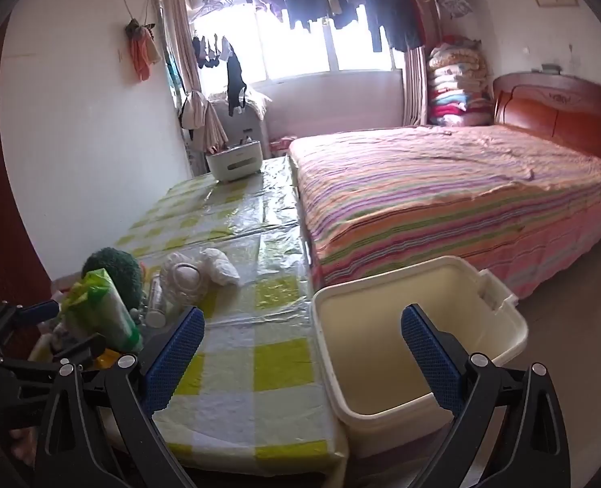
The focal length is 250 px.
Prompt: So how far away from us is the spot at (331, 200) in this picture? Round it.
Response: About 57 centimeters.

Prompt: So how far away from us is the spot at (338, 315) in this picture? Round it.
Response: About 29 centimeters.

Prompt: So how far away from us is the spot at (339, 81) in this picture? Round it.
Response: About 245 centimeters.

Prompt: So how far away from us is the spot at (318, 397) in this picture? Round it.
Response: About 18 centimeters.

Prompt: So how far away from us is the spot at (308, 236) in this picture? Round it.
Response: About 53 centimeters.

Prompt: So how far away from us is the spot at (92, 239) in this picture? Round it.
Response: About 68 centimeters.

